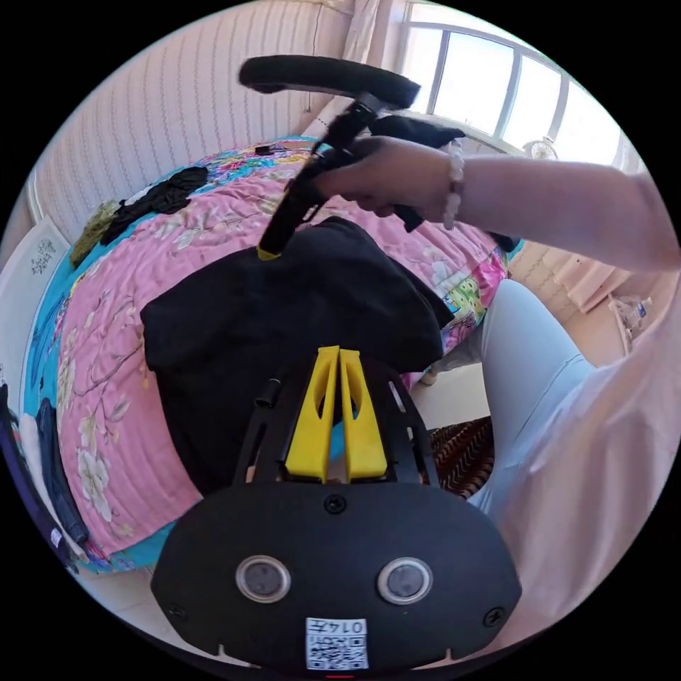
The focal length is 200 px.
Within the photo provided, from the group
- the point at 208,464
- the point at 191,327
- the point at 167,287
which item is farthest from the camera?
the point at 167,287

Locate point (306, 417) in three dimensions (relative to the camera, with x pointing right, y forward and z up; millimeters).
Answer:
(-15, 77, -28)

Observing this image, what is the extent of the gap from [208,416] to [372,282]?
0.276m

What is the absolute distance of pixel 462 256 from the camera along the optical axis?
0.395 metres

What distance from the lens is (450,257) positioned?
0.382 metres

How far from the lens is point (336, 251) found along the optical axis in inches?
10.90

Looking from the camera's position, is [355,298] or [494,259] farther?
[494,259]

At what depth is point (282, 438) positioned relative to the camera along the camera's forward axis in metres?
0.068

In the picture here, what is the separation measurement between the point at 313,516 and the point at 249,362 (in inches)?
8.51

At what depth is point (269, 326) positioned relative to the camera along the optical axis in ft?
0.806

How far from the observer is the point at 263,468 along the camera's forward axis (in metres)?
0.058

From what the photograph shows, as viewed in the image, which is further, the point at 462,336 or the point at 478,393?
the point at 478,393

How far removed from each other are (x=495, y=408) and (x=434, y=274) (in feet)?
0.893

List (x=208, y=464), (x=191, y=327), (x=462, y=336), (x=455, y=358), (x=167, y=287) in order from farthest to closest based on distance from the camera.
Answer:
(x=455, y=358) > (x=462, y=336) > (x=167, y=287) > (x=191, y=327) > (x=208, y=464)

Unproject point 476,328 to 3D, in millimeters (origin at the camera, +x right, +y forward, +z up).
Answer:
(323, 422, 50)

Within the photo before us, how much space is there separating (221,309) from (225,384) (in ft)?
0.335

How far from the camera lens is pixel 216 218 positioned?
405 millimetres

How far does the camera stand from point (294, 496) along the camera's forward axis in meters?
0.047

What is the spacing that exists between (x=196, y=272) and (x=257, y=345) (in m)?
0.171

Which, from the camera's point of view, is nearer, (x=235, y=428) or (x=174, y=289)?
(x=235, y=428)

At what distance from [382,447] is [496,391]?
34.0 centimetres

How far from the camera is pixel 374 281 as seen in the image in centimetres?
27.2

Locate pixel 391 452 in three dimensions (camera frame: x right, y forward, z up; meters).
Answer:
(0.017, 0.065, -0.038)
